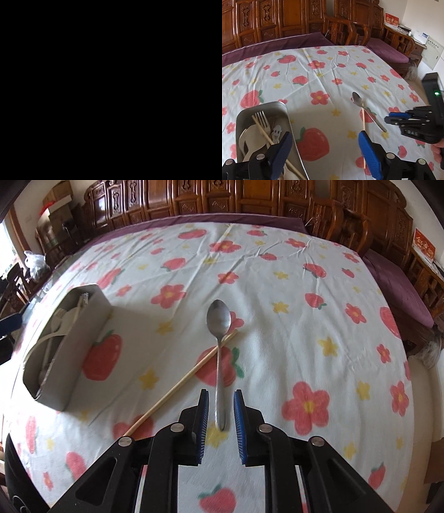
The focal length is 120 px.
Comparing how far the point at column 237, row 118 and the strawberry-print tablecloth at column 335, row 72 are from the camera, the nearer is the point at column 237, row 118.
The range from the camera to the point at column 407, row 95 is 41.4cm.
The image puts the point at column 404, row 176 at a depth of 5.8cm.
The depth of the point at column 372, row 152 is 8.1cm.
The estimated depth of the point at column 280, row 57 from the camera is 48.3cm.
